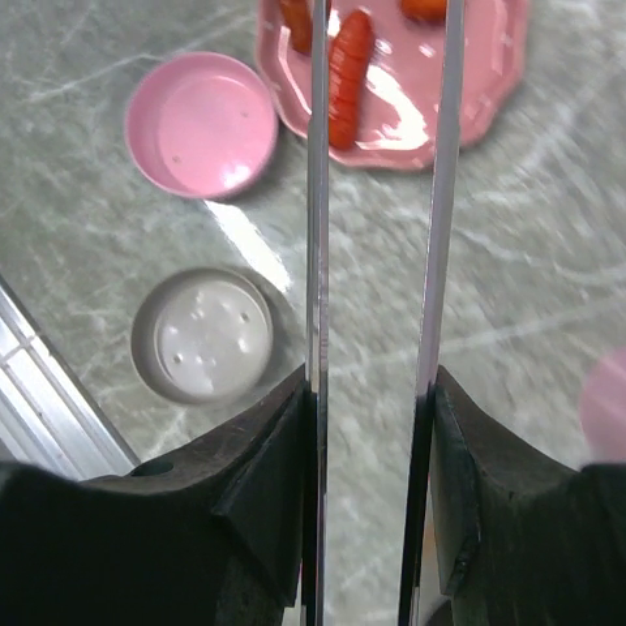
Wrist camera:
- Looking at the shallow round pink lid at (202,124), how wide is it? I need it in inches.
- About 4.4 inches.
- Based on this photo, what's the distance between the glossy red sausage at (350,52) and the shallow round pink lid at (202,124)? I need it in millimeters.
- About 130 millimeters.
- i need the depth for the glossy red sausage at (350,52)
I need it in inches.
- About 14.2 inches.
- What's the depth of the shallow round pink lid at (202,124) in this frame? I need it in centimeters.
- About 40.0 centimeters.
